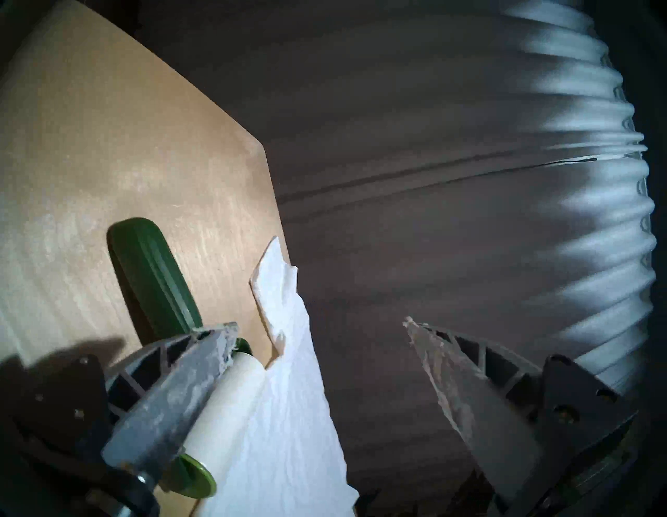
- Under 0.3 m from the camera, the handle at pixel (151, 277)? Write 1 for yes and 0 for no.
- 1
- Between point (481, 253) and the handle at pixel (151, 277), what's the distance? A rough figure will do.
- About 1.21 m.
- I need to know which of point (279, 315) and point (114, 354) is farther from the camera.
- Point (279, 315).
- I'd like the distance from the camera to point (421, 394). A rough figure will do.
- About 1.18 m.
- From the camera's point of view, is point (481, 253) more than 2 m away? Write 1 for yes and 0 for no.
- 0
